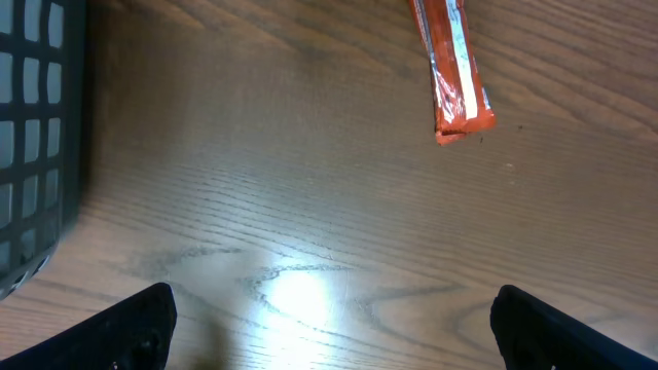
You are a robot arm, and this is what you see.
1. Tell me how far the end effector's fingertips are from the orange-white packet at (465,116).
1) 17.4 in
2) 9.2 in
2
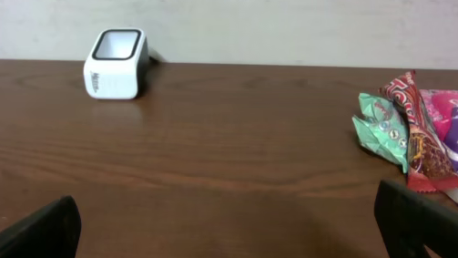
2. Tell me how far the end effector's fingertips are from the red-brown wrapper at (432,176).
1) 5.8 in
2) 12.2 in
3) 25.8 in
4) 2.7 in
2
